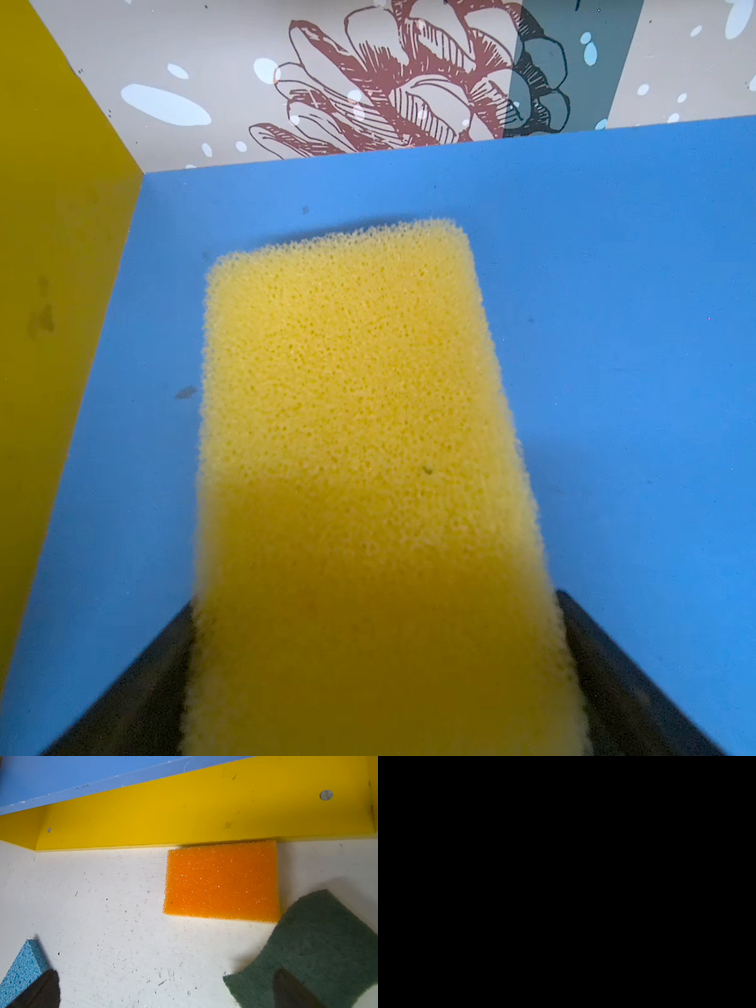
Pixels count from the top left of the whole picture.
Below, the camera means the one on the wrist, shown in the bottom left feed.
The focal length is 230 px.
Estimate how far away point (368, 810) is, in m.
0.187
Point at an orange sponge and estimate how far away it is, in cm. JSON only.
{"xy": [222, 882], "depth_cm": 22.6}
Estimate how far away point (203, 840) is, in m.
0.258
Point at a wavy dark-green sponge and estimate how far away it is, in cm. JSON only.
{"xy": [328, 945], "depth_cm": 16.8}
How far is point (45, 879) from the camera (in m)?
0.414
